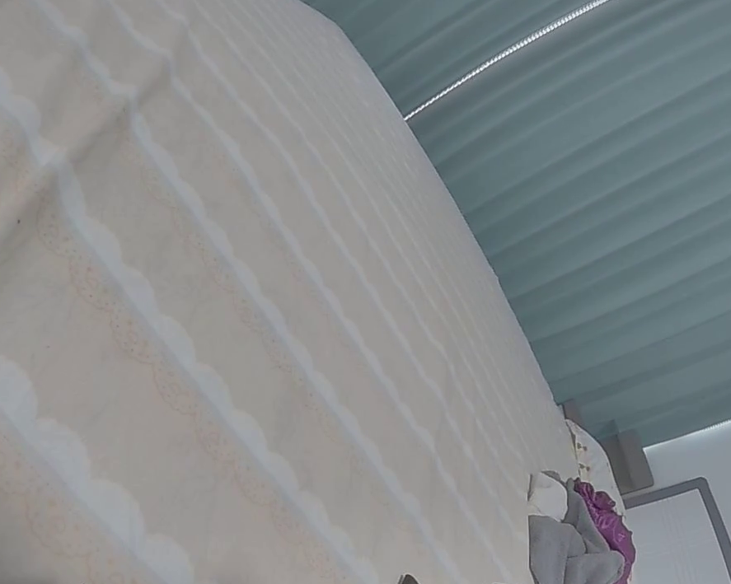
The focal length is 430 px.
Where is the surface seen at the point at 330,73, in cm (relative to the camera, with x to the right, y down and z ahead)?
(-5.3, -39.9, 76.1)

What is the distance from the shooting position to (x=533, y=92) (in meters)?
1.421

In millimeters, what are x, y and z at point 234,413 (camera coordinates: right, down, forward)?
(-62, 57, 192)

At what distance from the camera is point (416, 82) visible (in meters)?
1.509

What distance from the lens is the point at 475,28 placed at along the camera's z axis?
1.397 m

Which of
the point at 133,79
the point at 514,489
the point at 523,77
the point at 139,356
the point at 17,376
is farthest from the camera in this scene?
the point at 523,77

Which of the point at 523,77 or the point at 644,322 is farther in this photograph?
the point at 644,322

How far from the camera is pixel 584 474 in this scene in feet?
4.031

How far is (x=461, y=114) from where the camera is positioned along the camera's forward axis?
1.506 m

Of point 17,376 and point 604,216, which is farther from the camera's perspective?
point 604,216

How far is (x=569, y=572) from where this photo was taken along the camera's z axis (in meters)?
0.486

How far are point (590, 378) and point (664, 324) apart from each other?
379 millimetres

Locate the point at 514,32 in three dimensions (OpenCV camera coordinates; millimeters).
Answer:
(515, -884, 1370)

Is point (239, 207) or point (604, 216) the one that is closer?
point (239, 207)

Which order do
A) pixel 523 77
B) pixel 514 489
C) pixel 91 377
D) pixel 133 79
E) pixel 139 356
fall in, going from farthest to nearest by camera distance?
pixel 523 77 > pixel 514 489 > pixel 133 79 > pixel 139 356 > pixel 91 377

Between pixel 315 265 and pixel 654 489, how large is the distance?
6.136ft

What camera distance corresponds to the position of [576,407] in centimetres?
180.4

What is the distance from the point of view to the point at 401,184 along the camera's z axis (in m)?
0.760

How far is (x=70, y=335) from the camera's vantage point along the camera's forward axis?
5.46 inches

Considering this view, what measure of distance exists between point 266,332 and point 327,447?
7.8 centimetres

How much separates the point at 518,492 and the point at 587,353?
1347 mm

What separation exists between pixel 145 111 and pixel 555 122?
150.7cm

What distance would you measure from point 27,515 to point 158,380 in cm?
7.9
